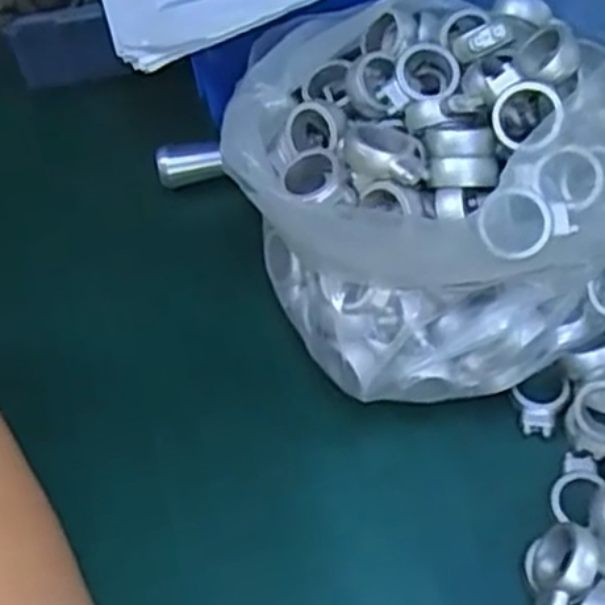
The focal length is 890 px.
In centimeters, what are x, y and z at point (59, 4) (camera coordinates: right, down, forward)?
(-13.2, -16.2, 47.6)

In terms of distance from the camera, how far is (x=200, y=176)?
448mm

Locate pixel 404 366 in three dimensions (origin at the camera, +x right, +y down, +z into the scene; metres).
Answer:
(0.039, 0.024, 0.341)

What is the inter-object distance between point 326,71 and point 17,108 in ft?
0.713

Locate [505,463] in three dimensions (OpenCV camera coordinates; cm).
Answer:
(8.3, 6.5, 36.3)

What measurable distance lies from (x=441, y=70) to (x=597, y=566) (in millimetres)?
195

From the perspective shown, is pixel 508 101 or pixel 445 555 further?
pixel 445 555

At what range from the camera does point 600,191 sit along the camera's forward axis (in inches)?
11.89

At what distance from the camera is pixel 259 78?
35.4cm

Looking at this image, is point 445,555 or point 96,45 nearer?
point 445,555

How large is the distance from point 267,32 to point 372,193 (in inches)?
4.07

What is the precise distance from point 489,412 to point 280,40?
18.0 centimetres

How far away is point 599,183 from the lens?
0.301 m

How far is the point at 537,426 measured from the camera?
36.7 cm

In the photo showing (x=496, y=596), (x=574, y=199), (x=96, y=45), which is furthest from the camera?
(x=96, y=45)

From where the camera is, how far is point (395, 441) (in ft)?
1.231

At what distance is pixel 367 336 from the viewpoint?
1.131 feet

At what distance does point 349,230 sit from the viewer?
32.3 centimetres

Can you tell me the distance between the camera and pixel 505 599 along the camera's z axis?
337 millimetres

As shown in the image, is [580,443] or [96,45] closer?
[580,443]

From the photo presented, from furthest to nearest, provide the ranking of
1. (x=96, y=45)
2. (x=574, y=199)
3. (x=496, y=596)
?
(x=96, y=45), (x=496, y=596), (x=574, y=199)

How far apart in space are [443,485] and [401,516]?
0.068 feet

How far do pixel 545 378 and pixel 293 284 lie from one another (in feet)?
0.365
